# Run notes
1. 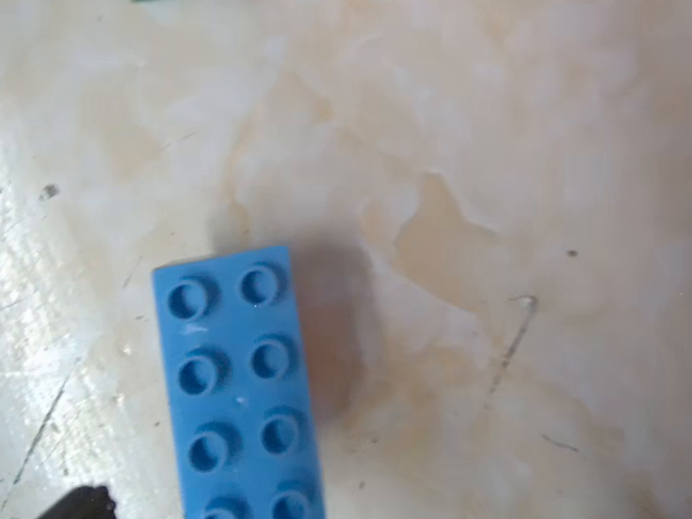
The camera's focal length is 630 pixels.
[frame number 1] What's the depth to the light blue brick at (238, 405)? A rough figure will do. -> 6 in
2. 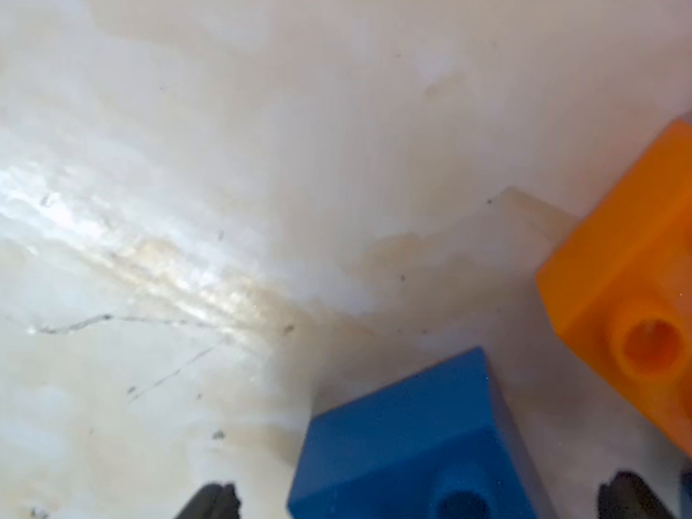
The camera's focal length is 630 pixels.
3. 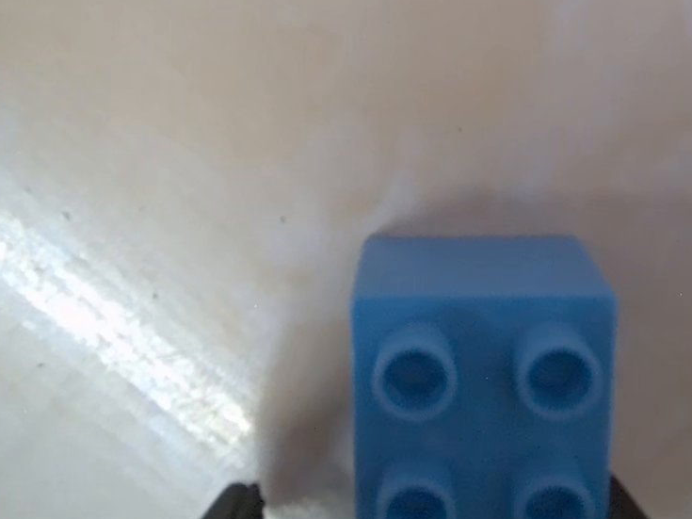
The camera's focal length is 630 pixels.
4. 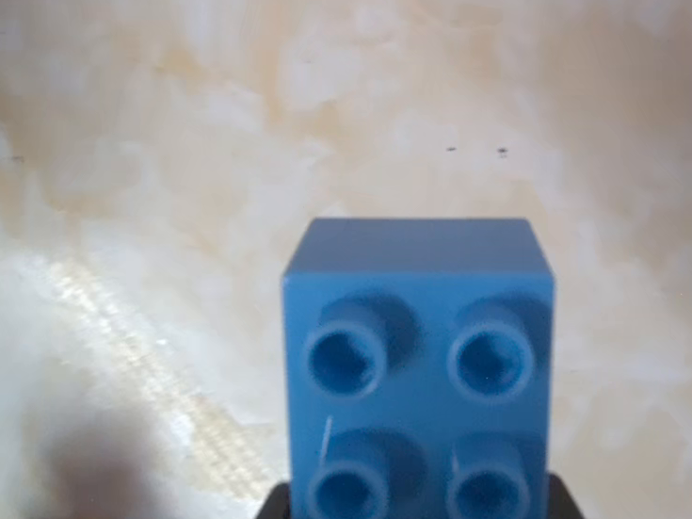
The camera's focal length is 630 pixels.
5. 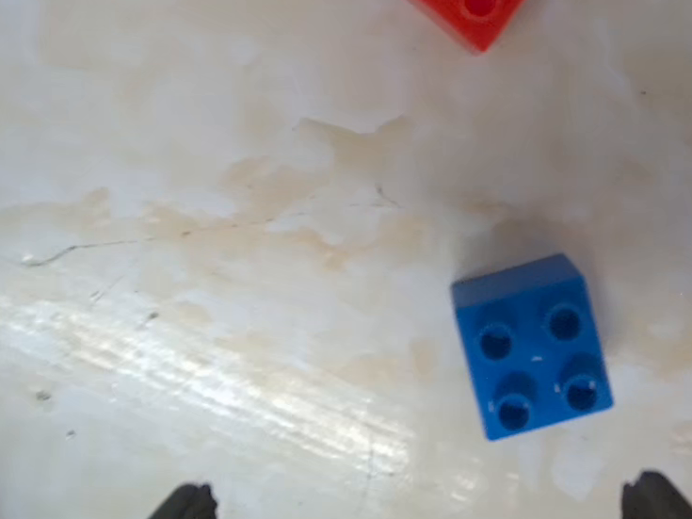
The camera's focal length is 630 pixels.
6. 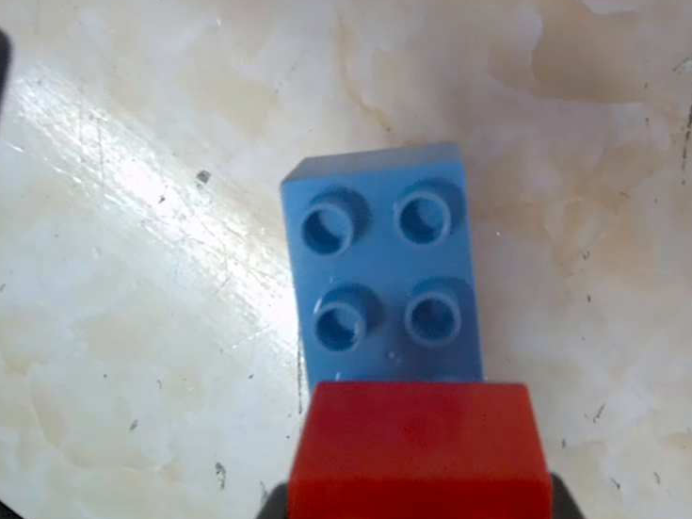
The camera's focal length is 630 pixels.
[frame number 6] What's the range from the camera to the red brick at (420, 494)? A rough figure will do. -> 3 in
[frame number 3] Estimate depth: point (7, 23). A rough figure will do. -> 4 in
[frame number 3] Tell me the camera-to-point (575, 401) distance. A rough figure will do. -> 3 in
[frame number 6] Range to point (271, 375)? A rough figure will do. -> 8 in
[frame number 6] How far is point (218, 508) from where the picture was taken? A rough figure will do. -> 9 in
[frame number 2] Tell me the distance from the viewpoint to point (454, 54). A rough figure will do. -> 4 in
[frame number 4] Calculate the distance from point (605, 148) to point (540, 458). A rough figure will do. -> 6 in
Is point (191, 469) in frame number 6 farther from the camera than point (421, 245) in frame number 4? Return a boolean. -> true
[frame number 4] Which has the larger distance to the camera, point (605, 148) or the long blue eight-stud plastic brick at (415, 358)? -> point (605, 148)
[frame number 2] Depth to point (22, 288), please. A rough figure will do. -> 4 in
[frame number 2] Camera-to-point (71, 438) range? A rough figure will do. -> 5 in
